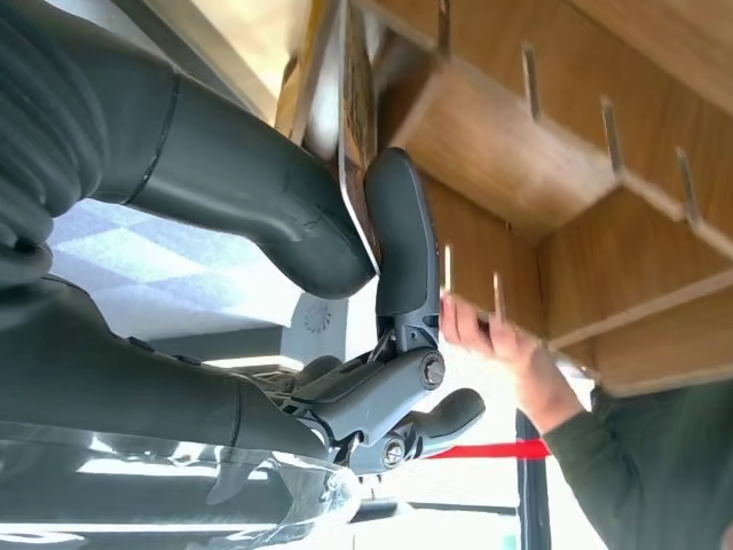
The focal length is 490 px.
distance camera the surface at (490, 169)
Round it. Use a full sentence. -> The surface at (490, 169) is at a depth of 21 cm.
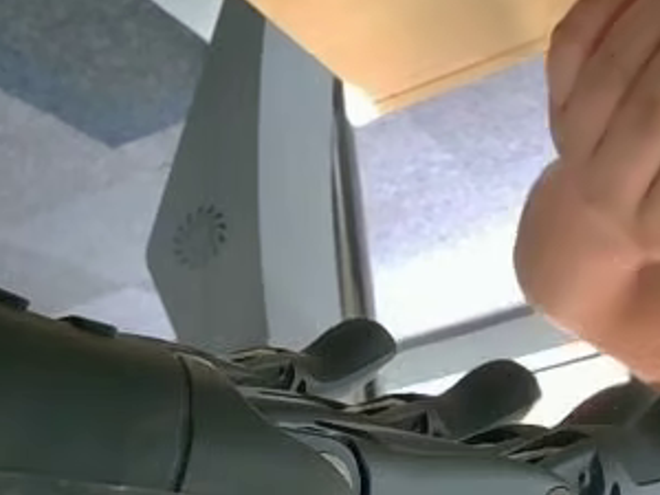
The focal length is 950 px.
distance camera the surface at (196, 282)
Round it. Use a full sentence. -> The surface at (196, 282) is at a depth of 131 cm.
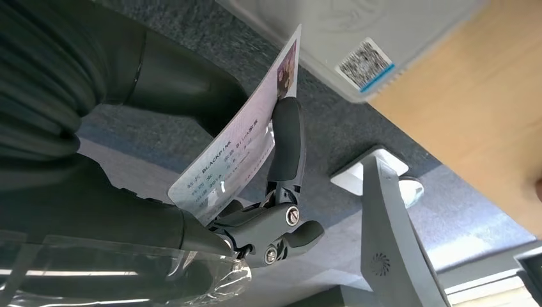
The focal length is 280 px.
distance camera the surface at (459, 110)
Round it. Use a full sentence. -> The surface at (459, 110) is at a depth of 21 cm.
